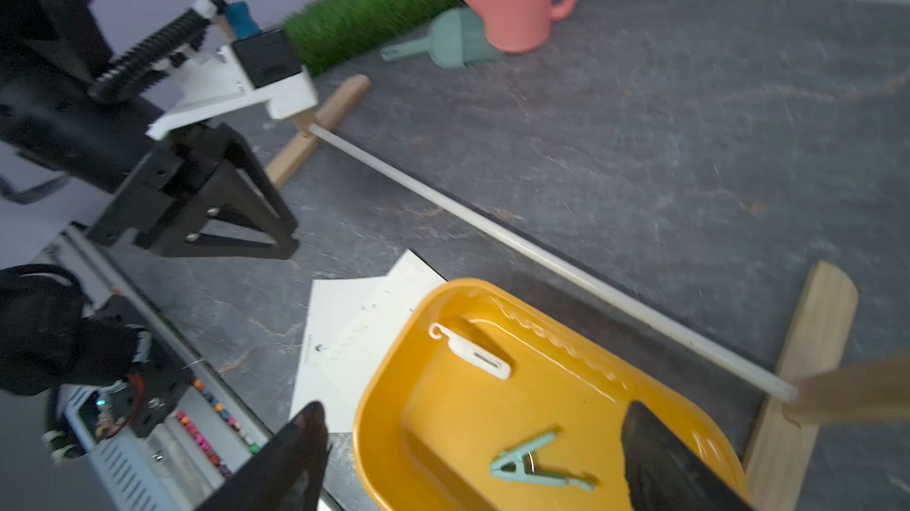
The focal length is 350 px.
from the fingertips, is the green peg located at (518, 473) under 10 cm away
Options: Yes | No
No

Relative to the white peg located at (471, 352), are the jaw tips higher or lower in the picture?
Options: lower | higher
lower

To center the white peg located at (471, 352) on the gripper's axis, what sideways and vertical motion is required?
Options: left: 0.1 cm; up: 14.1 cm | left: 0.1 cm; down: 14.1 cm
left: 0.1 cm; down: 14.1 cm

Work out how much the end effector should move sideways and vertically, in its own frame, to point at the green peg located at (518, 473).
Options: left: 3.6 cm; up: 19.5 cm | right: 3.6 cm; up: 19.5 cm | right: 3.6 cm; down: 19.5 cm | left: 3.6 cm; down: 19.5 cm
right: 3.6 cm; down: 19.5 cm

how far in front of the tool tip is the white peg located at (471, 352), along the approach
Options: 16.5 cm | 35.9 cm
16.5 cm

